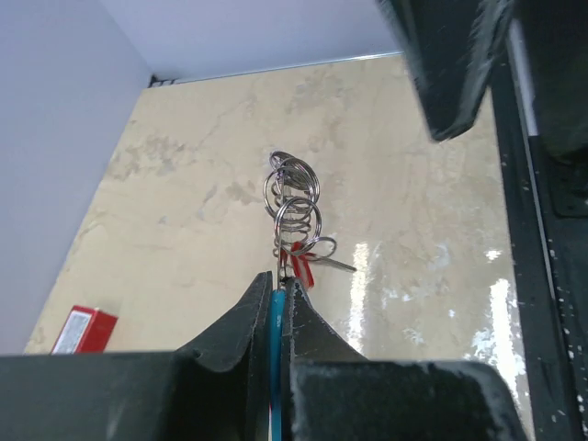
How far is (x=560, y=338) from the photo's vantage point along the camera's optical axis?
0.38 m

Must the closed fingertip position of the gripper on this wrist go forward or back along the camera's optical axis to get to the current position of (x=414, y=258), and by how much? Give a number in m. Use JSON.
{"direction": "forward", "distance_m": 0.314}

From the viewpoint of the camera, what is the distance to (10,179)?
54.5 centimetres

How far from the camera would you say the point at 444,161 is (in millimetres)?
517

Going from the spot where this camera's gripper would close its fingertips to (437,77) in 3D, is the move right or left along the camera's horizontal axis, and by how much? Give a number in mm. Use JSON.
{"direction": "right", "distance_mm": 47}

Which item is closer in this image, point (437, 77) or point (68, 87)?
point (437, 77)

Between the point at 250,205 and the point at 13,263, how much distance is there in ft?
1.24

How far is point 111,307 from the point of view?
0.55 m

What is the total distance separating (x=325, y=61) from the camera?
2.317ft

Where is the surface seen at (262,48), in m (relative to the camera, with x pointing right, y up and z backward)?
(-0.078, 0.362, -0.736)

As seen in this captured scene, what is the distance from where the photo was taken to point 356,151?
0.57 meters

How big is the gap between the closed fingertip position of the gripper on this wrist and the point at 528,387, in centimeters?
36.0

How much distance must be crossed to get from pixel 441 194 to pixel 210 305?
1.178ft

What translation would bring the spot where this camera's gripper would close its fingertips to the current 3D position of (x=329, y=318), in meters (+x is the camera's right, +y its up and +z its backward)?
(0.046, -0.096, -0.308)

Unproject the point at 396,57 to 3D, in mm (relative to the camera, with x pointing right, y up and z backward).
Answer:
(174, 299, -640)

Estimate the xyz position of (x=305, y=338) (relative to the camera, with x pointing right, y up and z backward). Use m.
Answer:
(0.001, -0.027, -0.084)

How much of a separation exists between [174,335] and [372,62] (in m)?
0.57

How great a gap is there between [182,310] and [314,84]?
1.490 feet

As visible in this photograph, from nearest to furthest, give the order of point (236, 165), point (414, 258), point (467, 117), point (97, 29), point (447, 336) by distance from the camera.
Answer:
1. point (467, 117)
2. point (447, 336)
3. point (414, 258)
4. point (236, 165)
5. point (97, 29)

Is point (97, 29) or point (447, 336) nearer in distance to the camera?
point (447, 336)

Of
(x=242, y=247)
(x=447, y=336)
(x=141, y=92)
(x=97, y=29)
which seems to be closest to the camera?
(x=447, y=336)

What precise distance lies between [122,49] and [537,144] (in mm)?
796

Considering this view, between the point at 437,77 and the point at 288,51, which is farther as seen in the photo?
the point at 288,51

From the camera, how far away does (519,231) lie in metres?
0.44

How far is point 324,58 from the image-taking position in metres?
0.73

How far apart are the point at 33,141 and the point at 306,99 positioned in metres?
0.46

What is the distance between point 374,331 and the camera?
1.425 ft
